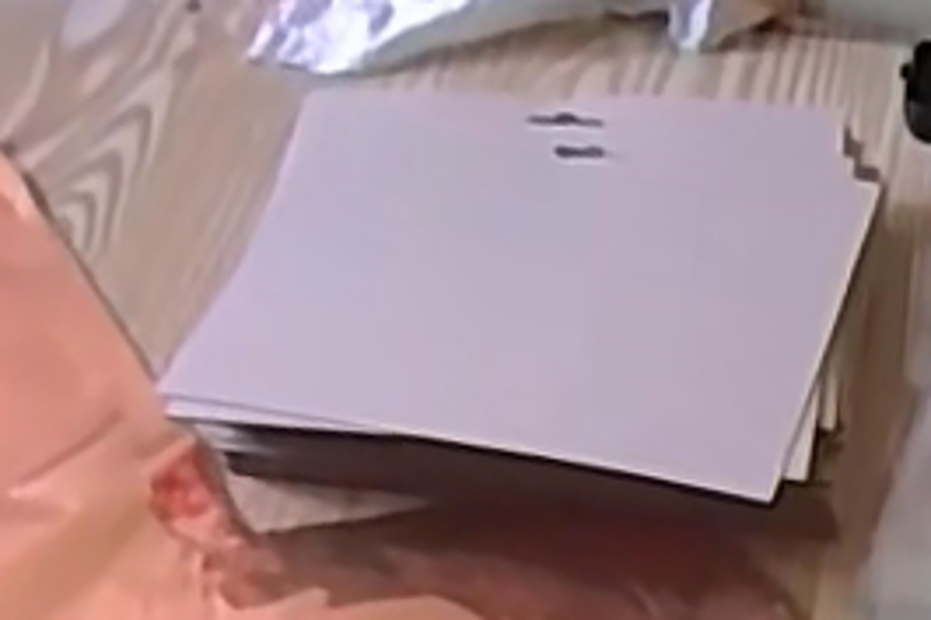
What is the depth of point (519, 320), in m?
0.62
